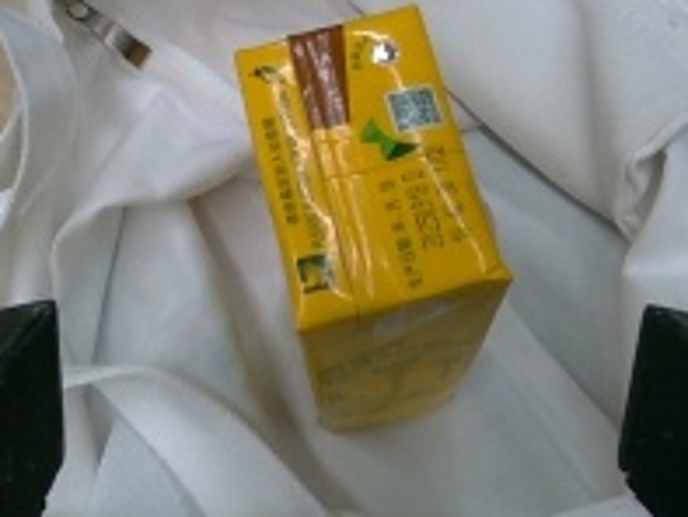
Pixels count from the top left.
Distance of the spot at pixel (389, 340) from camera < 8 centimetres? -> no
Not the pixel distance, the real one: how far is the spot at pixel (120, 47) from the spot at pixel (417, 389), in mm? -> 157 millimetres
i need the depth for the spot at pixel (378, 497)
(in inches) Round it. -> 9 inches
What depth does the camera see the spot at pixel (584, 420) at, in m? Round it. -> 0.24 metres
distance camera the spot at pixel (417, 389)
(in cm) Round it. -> 20 centimetres
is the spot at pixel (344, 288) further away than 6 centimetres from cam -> yes
